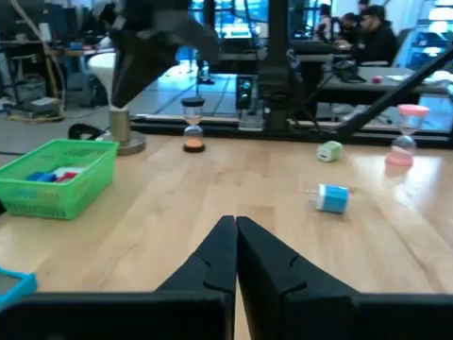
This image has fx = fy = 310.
With respect to the gripper tips, the lateral displacement of the green basket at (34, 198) is 0.212 meters to the left.
The along-axis distance from the fingertips to the green basket works out to 0.227 meters.
